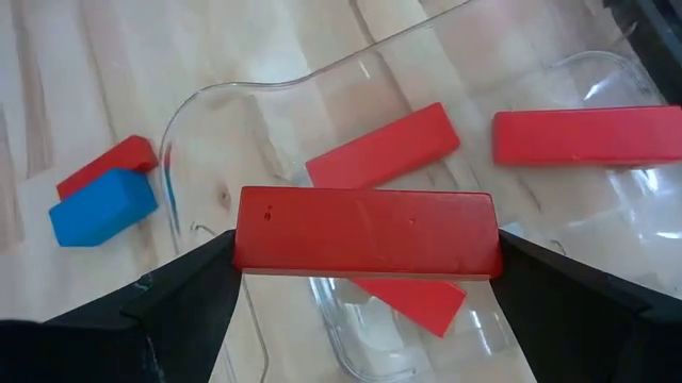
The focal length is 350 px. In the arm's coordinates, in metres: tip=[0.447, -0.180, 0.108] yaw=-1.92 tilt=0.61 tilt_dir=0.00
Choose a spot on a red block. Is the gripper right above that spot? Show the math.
Red block: pixel (366, 234)
Where the gripper would land: (372, 247)
Error right in the image ~ 0.000 m
Error up in the image ~ 0.003 m
Image right, in the arm's axes = (cos(yaw), sin(yaw)) = (cos(-1.92), sin(-1.92)) = (-0.342, -0.940)
Image up, in the arm's axes = (-sin(yaw), cos(yaw)) = (0.940, -0.342)
Move = error right * image right + error up * image up = 0.000 * (-0.342, -0.940) + 0.003 * (0.940, -0.342) = (0.003, -0.001) m
Target = tip + move = (0.447, -0.180) + (0.003, -0.001) = (0.450, -0.181) m
Distance to move = sqrt(0.003**2 + (-0.001)**2) = 0.003 m
Lined up (within 0.02 m)? 0.003 < 0.02, so yes
